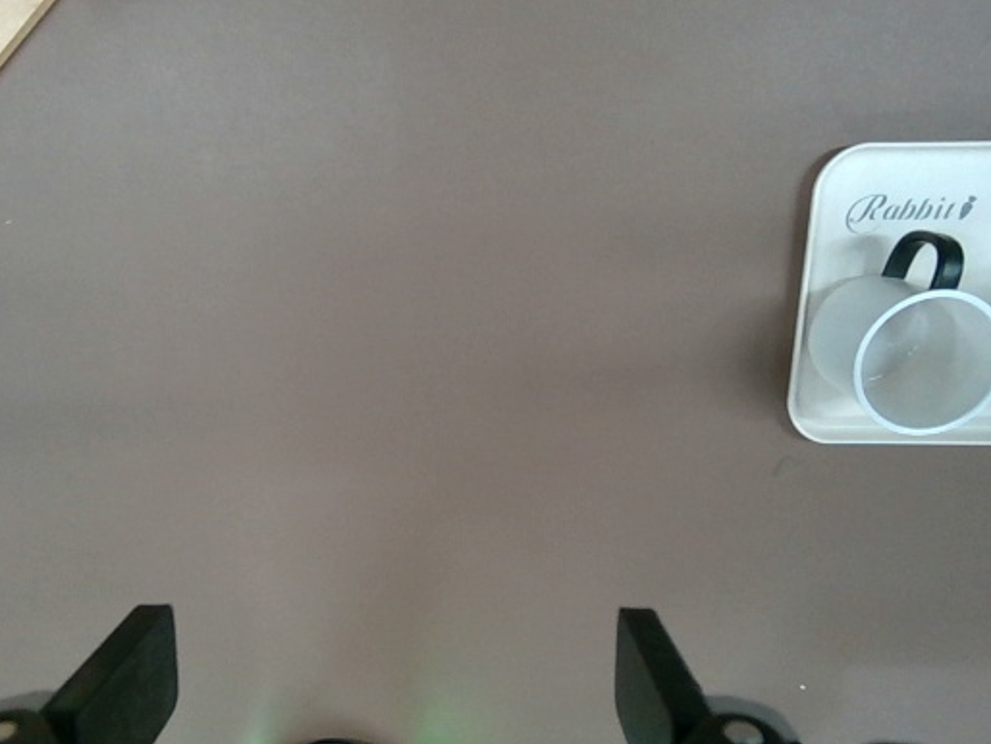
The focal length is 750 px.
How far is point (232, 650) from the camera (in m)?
0.663
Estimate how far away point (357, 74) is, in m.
0.522
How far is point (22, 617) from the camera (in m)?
0.665
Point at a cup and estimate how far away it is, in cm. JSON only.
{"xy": [920, 355], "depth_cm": 54.4}
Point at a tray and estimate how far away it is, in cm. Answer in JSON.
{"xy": [984, 193], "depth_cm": 51.8}
